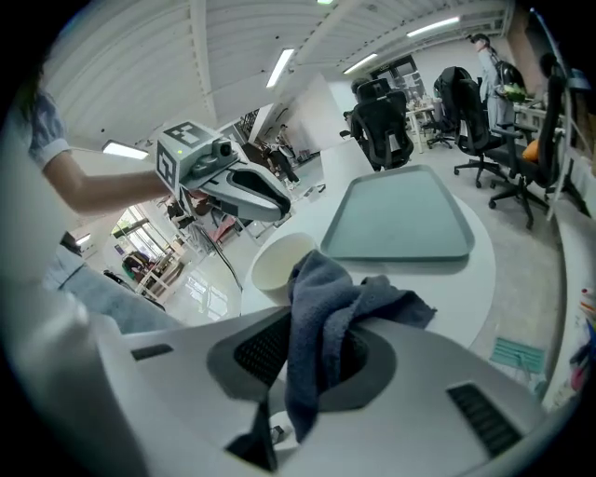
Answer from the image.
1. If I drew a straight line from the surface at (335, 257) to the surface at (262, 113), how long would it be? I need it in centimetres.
578.5cm
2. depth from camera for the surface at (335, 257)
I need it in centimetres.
22.5cm
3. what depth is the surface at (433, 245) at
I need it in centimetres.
15.6cm
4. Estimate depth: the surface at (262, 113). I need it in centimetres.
382.8cm
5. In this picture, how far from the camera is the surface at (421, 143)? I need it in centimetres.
173.0cm
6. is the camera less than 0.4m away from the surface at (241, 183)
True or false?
true
